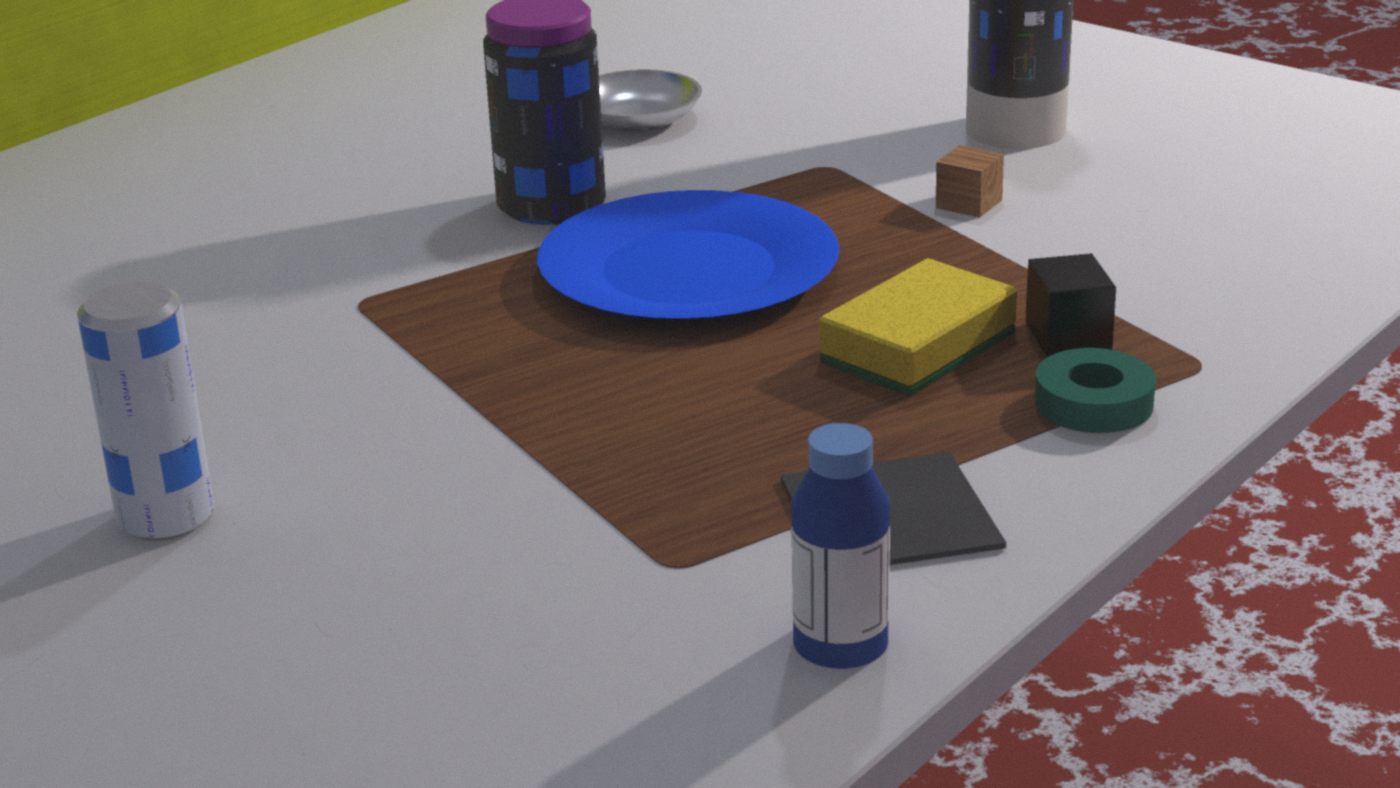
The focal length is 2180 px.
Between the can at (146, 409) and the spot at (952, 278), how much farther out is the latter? 0.22 metres
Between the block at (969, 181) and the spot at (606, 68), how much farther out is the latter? 0.29 metres
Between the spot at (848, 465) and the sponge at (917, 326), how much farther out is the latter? 0.29 metres
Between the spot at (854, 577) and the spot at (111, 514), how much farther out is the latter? 0.17 metres
